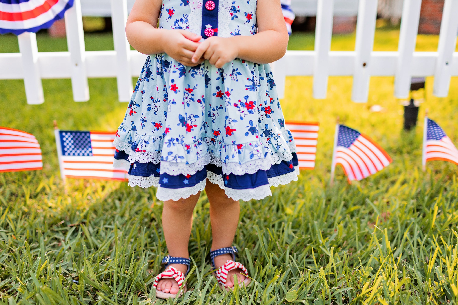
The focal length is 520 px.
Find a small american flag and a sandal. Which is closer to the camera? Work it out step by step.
Small american flag: at (87, 155), depth ≈ 102.3 cm
Sandal: at (228, 267), depth ≈ 80.9 cm
Depths: 80.9 < 102.3
Closer: sandal
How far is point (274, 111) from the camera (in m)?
0.79
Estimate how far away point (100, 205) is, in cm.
98.1
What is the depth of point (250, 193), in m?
0.73
